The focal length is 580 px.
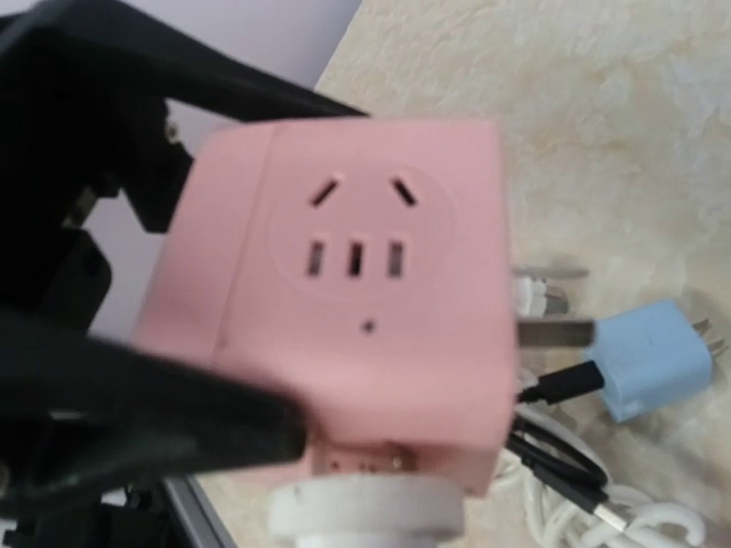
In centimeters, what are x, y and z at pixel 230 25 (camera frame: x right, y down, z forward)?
(-14.4, -27.7, 61.0)

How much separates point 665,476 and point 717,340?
0.06 meters

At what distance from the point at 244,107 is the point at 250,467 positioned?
2.95 inches

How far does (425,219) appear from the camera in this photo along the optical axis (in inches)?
3.69

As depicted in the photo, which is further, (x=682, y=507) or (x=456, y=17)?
(x=456, y=17)

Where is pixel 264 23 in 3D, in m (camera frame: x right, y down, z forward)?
(-0.109, -0.286, 0.628)

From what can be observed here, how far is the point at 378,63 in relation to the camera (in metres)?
0.56

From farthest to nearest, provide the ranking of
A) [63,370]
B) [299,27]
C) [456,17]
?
[299,27], [456,17], [63,370]

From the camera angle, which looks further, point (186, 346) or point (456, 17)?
point (456, 17)

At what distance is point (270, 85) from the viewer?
0.12 m

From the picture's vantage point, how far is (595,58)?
1.137ft

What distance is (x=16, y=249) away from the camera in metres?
0.12

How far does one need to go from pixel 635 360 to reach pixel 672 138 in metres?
0.14

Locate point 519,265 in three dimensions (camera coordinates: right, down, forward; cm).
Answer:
(9.3, -0.5, 33.4)

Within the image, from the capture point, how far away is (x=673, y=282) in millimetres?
259

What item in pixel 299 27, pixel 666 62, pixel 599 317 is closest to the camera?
pixel 599 317

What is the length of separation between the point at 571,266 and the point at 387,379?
9.97 inches

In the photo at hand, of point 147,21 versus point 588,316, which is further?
point 588,316

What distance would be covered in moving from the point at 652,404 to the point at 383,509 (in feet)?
0.59

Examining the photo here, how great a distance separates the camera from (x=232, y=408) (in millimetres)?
79

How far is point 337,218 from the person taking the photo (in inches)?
3.78

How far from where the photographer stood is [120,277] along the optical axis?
2.044 feet

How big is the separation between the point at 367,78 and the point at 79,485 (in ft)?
1.72
